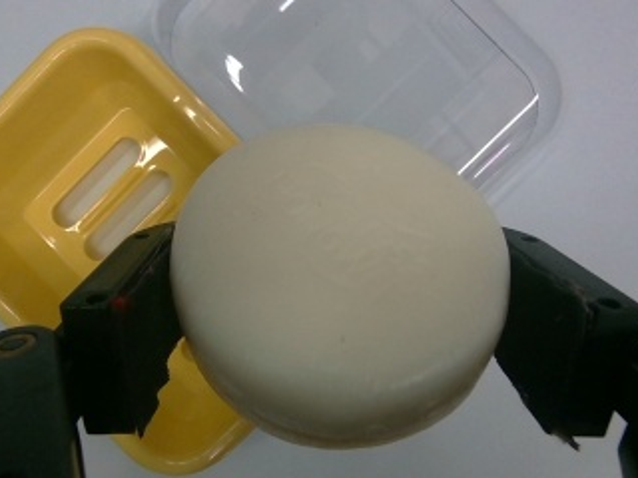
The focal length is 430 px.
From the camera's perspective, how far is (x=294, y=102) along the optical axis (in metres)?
0.168

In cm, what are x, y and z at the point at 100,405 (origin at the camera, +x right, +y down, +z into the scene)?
(-3.4, 2.6, 6.5)

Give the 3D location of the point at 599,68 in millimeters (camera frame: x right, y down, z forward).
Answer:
(106, -65, 171)

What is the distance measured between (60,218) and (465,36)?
0.168m

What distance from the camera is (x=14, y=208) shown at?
152 mm

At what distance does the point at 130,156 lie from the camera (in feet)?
0.514

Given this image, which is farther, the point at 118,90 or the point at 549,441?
the point at 549,441

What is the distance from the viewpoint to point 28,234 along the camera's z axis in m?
0.153

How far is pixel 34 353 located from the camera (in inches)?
2.30

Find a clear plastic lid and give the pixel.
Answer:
(423, 68)

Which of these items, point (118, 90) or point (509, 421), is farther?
point (509, 421)

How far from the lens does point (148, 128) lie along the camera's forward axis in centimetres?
15.6

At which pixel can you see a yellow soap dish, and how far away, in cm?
(36, 200), 15.4 cm

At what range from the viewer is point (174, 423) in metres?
0.146

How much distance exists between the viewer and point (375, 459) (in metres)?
0.172

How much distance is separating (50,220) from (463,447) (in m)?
0.181

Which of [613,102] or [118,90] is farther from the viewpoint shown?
[613,102]

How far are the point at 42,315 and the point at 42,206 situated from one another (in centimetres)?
4.3

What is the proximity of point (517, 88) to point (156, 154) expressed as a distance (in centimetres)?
13.9
